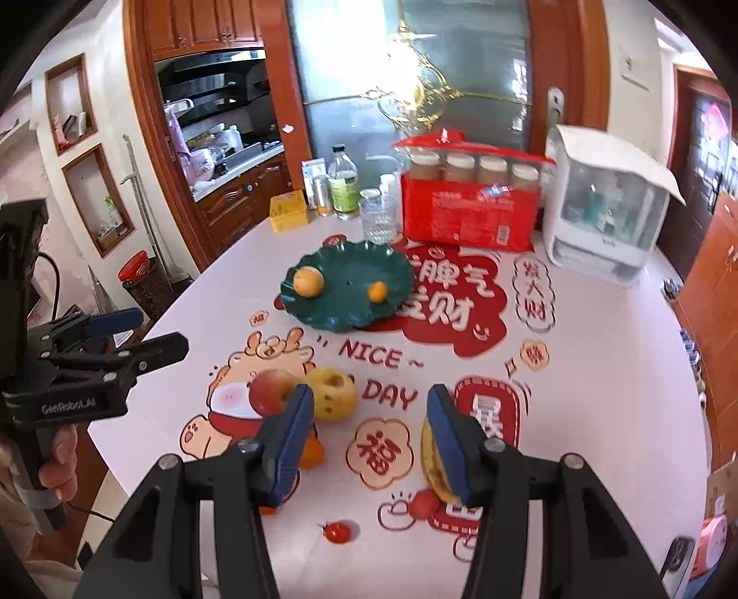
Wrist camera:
**Question:** Suppose someone stood far beyond both objects, looking straight back toward the camera. Which would be farther from them, the yellow fruit @ <308, 281> or the red apple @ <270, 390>? Return JSON.
**Answer:** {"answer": "the red apple"}

**Question:** If a banner gradually covered the image from the bottom up, which of the yellow fruit @ <308, 281> or the red apple would be hidden first? Return JSON.
**Answer:** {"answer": "the red apple"}

